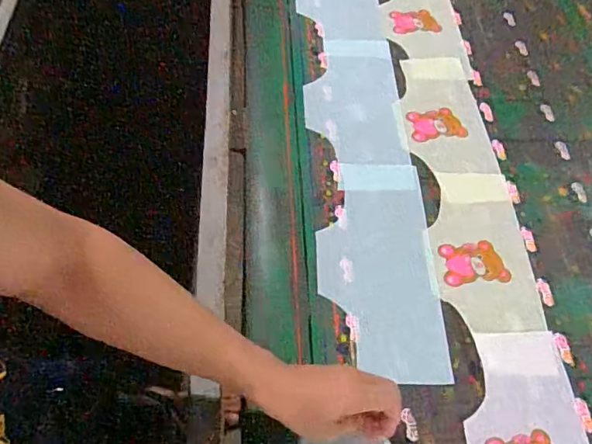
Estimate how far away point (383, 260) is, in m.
0.643
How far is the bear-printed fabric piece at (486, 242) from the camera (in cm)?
66.1
